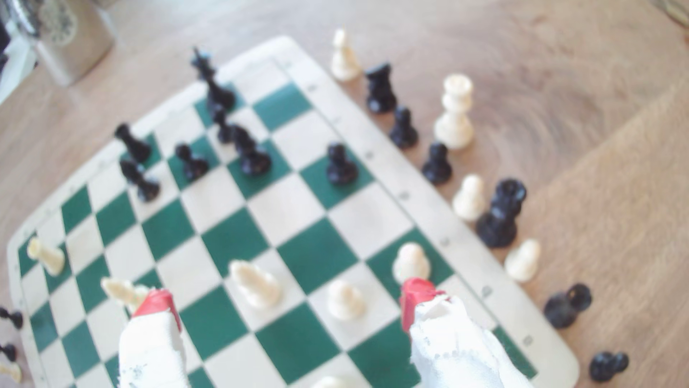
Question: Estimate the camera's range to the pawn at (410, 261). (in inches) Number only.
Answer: 8.4

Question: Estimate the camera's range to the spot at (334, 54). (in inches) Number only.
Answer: 12.6

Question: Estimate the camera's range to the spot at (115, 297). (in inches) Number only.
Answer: 8.3

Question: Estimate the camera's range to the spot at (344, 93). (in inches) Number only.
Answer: 11.8

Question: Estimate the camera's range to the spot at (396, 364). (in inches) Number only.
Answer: 8.5

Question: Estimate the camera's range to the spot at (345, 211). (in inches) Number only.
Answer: 10.2

